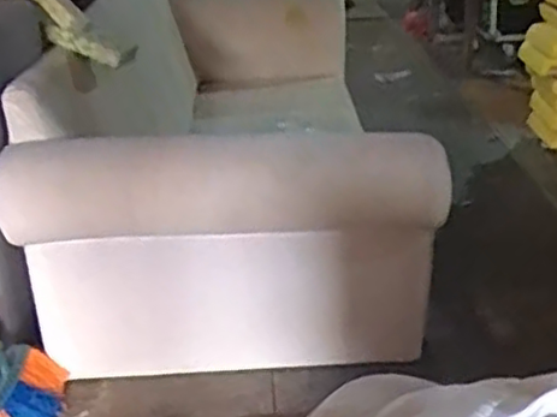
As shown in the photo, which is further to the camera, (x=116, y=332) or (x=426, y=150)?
(x=116, y=332)

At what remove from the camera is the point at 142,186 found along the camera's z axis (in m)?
1.711

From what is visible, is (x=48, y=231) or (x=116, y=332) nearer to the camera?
(x=48, y=231)

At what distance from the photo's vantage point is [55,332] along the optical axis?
198.1 cm

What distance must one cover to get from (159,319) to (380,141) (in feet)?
2.432

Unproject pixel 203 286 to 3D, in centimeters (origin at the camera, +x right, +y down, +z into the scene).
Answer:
(-17.5, 18.5, 189.2)

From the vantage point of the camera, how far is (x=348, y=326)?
6.122ft

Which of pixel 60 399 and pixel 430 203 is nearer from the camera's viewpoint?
pixel 430 203

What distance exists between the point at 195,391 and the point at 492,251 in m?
1.061

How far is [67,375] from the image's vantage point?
202.8cm

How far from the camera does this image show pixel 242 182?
167.8 centimetres

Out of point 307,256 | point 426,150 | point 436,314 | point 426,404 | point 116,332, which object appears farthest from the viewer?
point 436,314

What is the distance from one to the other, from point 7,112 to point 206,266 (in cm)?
53.9

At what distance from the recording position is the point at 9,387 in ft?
6.162

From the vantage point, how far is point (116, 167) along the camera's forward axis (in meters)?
1.693

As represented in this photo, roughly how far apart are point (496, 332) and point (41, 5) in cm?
149.4

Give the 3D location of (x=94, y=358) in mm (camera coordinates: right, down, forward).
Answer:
(-463, 379, 2028)

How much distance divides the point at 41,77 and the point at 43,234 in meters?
0.426

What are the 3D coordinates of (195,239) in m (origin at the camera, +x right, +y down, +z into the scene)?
(-0.186, 0.071, 1.811)

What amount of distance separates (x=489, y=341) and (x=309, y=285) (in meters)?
0.628

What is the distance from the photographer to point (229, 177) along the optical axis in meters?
1.674

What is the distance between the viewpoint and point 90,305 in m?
1.943

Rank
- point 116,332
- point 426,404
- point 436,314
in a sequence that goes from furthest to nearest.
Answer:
point 436,314
point 116,332
point 426,404
